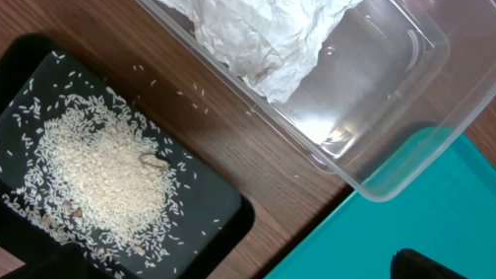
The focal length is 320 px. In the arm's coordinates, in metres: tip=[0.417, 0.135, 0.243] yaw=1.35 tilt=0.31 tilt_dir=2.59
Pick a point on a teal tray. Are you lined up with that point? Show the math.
Teal tray: pixel (459, 217)
Where the gripper would land: (215, 140)
Error right in the image ≈ 0.289 m
Error up in the image ≈ -0.091 m
Image right, in the arm's axes = (cos(yaw), sin(yaw)) = (cos(1.35), sin(1.35)) = (0.219, 0.976)
Image up, in the arm's axes = (-sin(yaw), cos(yaw)) = (-0.976, 0.219)
Move = error right × image right + error up × image up = 0.289 × (0.219, 0.976) + (-0.091) × (-0.976, 0.219) = (0.152, 0.262) m
Target = tip + move = (0.417, 0.135) + (0.152, 0.262) = (0.569, 0.397) m
Distance to move = √(0.152² + 0.262²) = 0.303 m
Lined up (within 0.02 m)? 0.303 ≥ 0.02, so no
